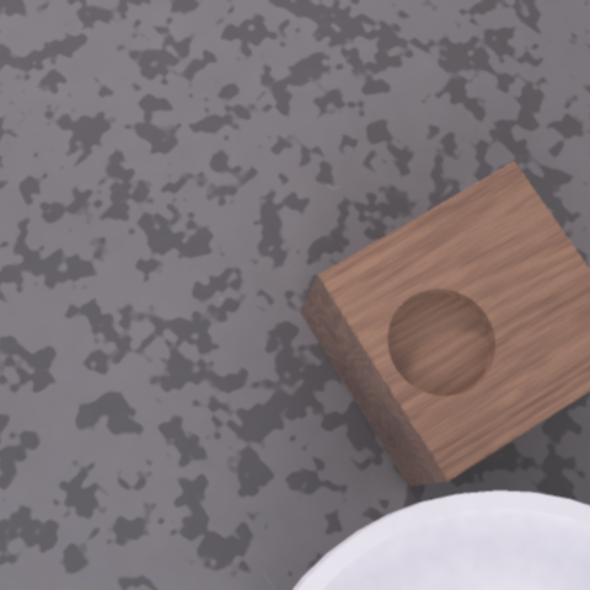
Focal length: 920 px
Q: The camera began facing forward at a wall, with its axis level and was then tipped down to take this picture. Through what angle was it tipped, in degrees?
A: 76
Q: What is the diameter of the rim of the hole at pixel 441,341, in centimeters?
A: 3.4
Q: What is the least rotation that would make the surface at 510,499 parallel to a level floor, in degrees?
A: 0
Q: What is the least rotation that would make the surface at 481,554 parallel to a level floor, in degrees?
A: 52
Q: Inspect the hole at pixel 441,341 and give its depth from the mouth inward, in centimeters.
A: 0.6
